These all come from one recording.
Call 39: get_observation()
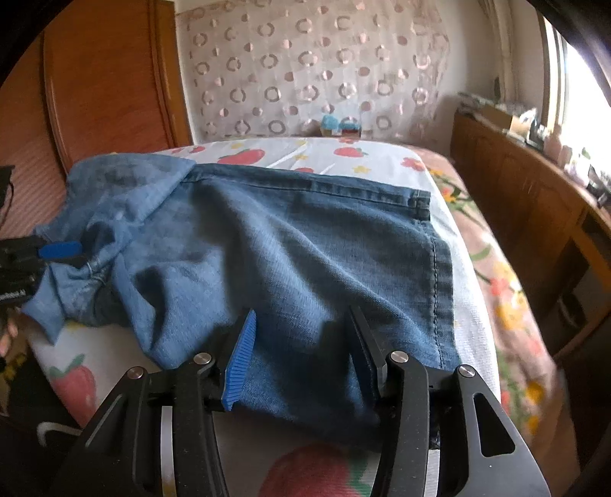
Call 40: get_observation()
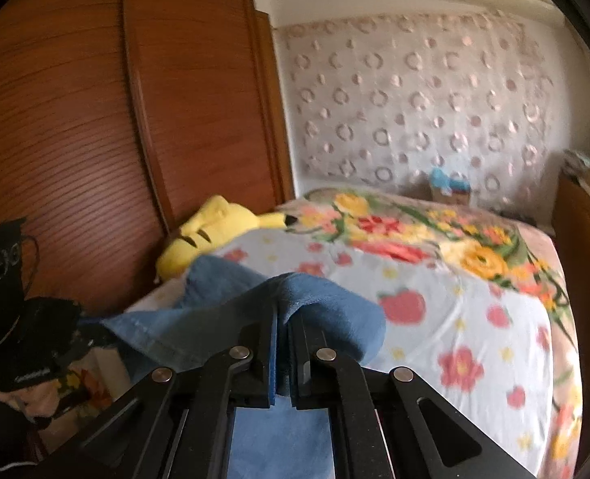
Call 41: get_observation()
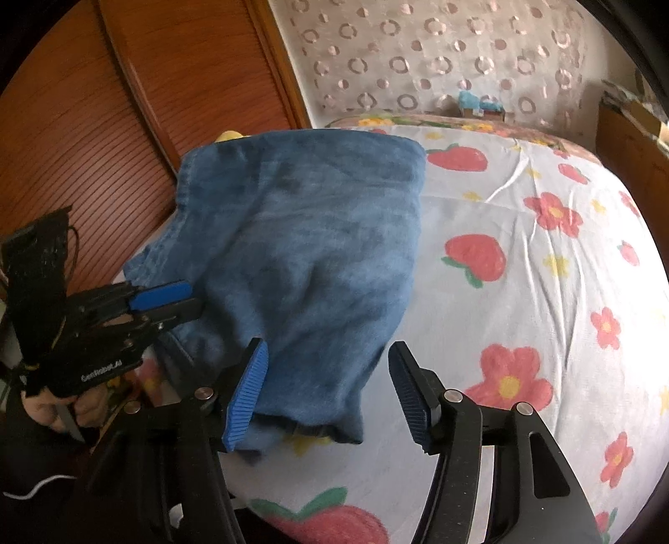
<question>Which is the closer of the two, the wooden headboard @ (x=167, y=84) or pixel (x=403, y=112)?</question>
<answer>wooden headboard @ (x=167, y=84)</answer>
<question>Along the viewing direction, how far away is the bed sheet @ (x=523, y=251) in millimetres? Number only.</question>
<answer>152</answer>
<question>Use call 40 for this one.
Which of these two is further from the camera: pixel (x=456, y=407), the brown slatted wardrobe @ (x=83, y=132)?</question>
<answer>brown slatted wardrobe @ (x=83, y=132)</answer>
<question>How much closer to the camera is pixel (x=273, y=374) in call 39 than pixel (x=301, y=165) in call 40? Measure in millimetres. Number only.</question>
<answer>2257</answer>
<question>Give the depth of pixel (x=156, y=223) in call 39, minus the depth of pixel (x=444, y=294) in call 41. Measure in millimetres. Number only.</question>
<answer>55</answer>
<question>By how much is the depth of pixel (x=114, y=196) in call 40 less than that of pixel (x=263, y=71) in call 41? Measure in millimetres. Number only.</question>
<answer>201</answer>
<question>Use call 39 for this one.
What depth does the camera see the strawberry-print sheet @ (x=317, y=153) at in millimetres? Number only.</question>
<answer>330</answer>
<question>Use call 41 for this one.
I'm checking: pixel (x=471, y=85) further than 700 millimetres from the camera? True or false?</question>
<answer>true</answer>
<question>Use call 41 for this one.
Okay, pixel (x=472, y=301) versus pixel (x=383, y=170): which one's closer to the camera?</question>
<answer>pixel (x=472, y=301)</answer>
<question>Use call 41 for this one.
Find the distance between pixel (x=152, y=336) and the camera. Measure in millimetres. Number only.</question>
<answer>143</answer>
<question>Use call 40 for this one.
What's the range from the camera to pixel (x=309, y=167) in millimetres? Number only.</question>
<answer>2315</answer>
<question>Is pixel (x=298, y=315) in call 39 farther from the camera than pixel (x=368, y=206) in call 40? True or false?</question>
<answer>false</answer>
